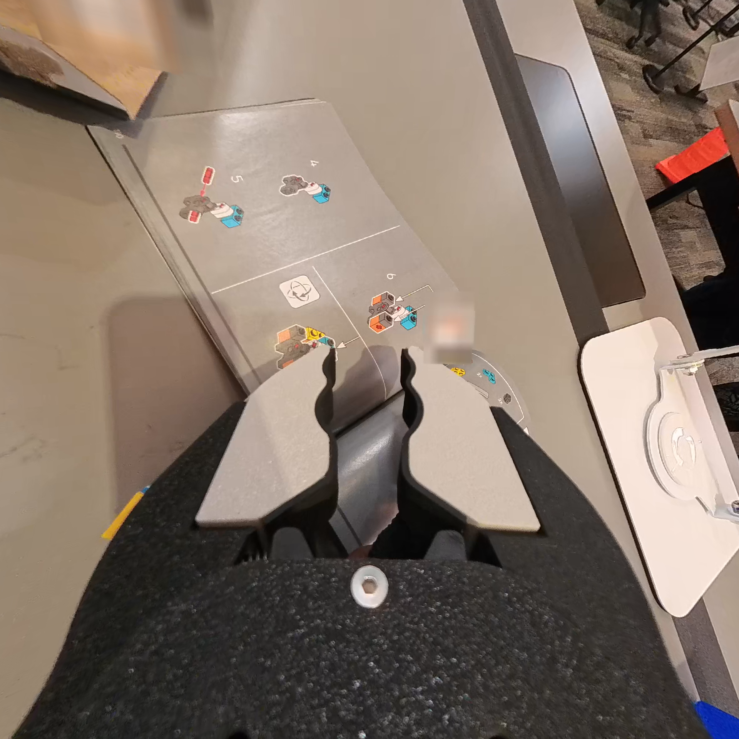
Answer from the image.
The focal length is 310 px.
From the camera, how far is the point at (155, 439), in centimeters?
13.4cm
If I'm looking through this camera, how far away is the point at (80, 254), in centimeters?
13.5cm
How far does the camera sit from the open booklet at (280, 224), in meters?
0.166m
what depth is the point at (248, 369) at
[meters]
0.133m
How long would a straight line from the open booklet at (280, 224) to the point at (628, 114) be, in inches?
132.7in
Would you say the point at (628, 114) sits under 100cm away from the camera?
no
